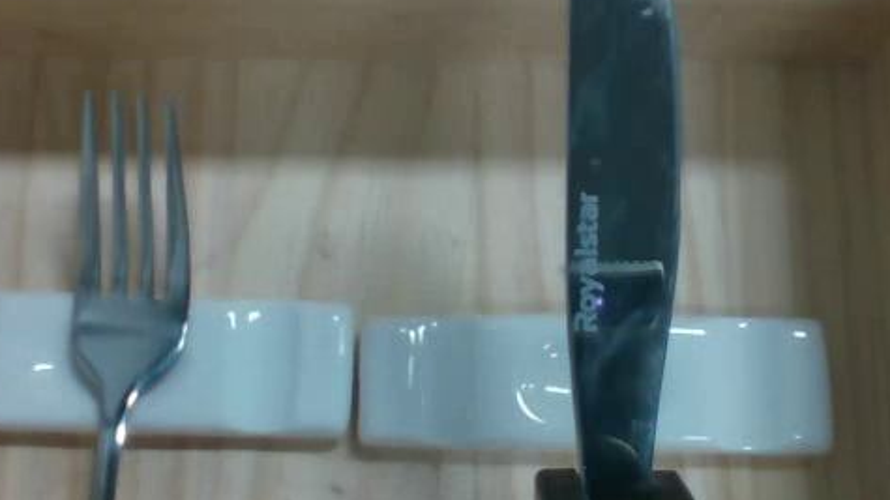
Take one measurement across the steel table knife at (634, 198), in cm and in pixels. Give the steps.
Actual size ≈ 1.6 cm
Opposite edges: (568, 198), (679, 198)
Apparent size = 679 − 568 = 111 px
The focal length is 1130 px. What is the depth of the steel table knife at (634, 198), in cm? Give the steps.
Distance from the camera = focal length × actual size ÷ apparent size = 1130 × 1.6 ÷ 111 = 16.3 cm
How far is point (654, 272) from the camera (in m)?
0.17
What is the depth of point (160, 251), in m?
0.28
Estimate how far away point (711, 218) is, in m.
0.29
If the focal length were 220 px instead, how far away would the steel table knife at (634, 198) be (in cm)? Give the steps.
Distance from the camera = focal length × actual size ÷ apparent size = 220 × 1.6 ÷ 111 = 3.2 cm
